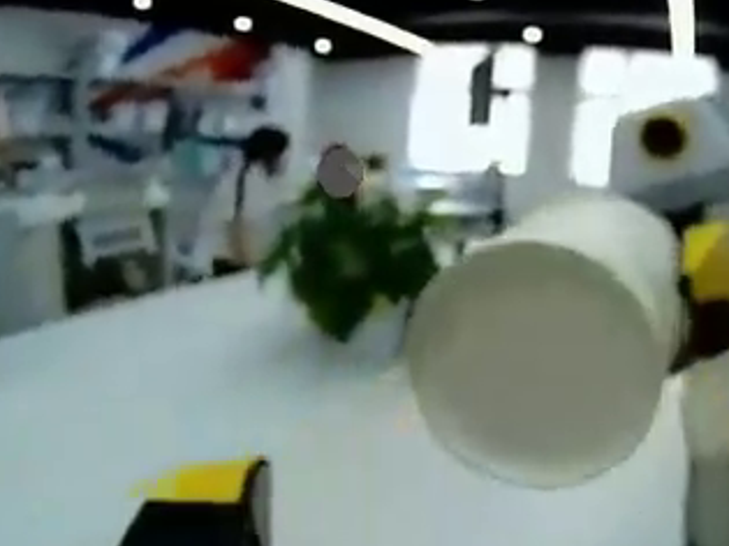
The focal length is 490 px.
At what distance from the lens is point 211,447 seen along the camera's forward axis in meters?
0.607

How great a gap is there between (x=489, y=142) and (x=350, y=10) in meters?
2.318

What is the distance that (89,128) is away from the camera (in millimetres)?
4368

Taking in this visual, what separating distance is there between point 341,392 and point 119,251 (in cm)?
237.8

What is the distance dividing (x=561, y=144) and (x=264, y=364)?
17.215 ft

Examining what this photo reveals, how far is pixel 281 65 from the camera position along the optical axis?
20.374 feet

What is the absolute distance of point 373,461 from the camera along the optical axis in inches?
23.57

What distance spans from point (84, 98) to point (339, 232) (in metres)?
4.830

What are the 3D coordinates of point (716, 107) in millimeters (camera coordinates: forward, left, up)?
(198, -179, 88)

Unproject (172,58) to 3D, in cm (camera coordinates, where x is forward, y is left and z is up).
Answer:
(499.0, 233.1, 234.6)

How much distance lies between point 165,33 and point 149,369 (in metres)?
5.298

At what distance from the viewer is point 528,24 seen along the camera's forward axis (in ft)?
15.055

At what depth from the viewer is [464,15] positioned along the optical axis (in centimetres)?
474.7

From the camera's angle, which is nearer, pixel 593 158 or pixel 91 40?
pixel 91 40

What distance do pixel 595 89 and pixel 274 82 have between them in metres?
4.081

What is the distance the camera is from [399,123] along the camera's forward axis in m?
6.330

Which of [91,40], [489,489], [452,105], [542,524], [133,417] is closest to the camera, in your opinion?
[542,524]

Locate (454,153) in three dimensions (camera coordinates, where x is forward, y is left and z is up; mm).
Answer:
(5954, -1100, 1486)

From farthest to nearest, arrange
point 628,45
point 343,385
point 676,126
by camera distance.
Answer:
1. point 628,45
2. point 343,385
3. point 676,126

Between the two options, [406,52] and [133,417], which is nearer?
[133,417]

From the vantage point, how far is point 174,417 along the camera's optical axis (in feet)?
2.193

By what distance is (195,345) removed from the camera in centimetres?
91.8
